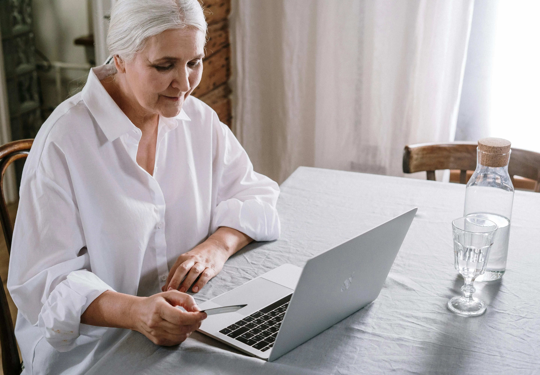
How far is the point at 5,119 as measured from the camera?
3076mm

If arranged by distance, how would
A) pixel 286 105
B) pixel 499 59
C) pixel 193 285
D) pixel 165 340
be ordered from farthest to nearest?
pixel 286 105 > pixel 499 59 > pixel 193 285 > pixel 165 340

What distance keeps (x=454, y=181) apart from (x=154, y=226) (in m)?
1.87

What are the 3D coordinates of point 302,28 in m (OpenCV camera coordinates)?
(0.17, -0.80, 2.63)

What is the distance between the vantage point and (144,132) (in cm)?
123

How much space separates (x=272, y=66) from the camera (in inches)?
111

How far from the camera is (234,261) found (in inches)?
45.8

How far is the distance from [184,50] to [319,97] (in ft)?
5.42

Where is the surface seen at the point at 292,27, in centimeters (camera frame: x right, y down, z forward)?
(11, -81, 264)

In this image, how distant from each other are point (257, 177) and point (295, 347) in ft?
2.17

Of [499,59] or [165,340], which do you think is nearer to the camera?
[165,340]

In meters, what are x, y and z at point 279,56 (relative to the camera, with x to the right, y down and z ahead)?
(0.05, -0.69, 2.76)

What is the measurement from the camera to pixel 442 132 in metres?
2.44

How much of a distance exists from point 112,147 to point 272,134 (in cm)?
185

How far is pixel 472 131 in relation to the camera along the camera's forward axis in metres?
2.51

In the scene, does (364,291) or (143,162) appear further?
(143,162)

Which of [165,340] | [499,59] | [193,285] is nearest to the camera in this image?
[165,340]

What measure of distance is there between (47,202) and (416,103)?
1.90 metres

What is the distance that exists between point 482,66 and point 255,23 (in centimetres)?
116

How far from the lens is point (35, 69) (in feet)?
10.9

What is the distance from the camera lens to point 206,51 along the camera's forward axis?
8.83 feet

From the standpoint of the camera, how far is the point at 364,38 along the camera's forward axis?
2516mm
